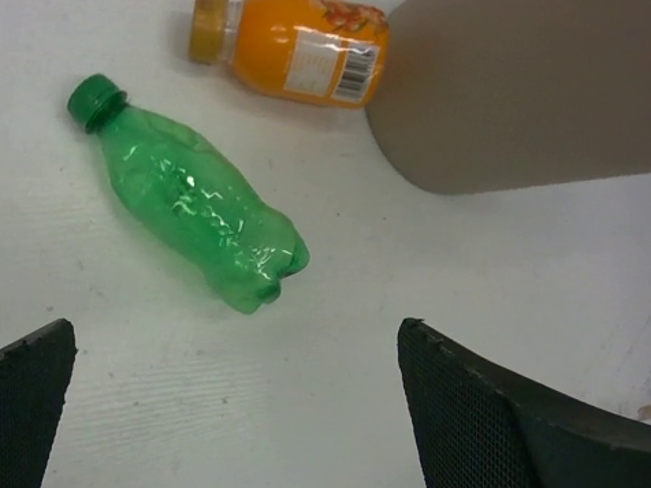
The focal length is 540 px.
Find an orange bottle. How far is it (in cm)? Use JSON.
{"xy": [291, 48], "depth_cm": 31.1}
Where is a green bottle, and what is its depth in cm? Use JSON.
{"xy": [189, 201], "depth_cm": 29.5}
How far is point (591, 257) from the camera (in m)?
0.514
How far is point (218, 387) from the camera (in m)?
0.344
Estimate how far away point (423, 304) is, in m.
0.420
